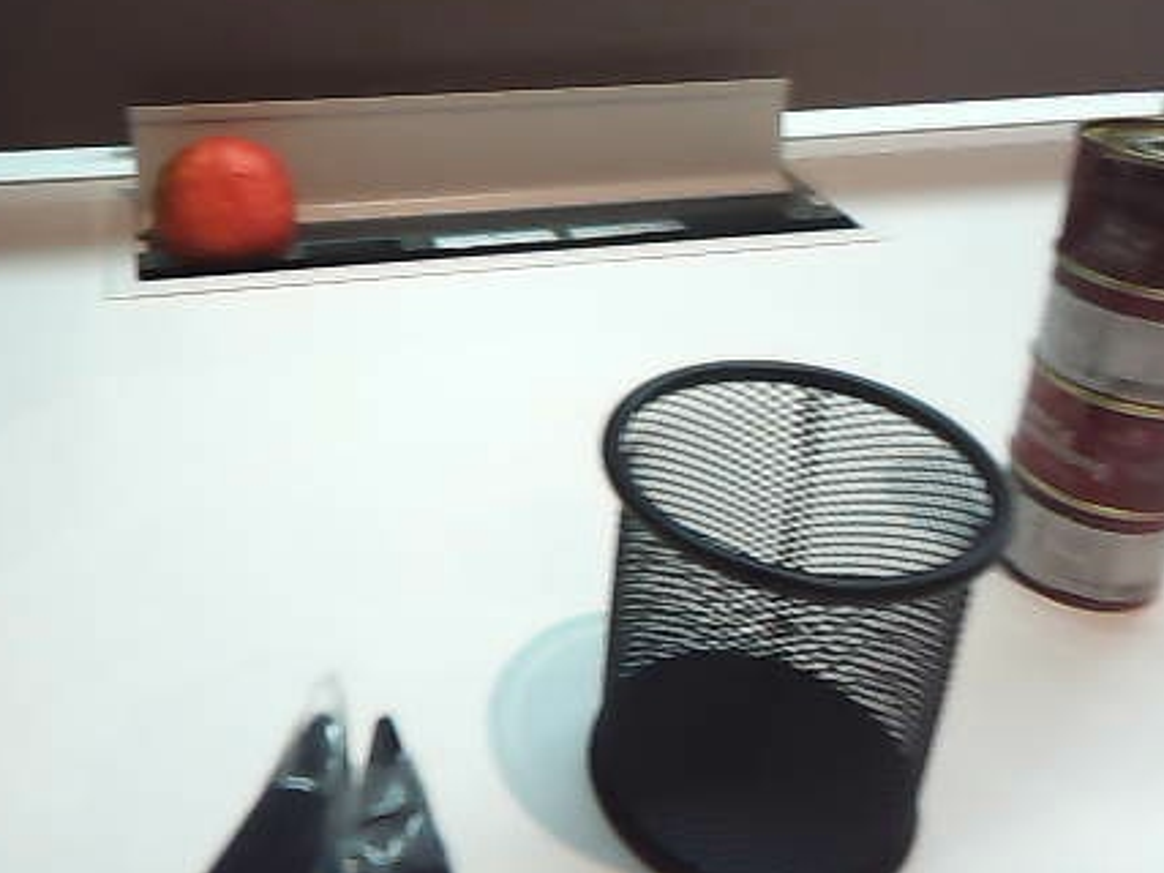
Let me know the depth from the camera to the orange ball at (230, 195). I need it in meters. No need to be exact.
0.59 meters
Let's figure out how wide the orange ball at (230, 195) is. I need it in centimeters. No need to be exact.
7 centimeters
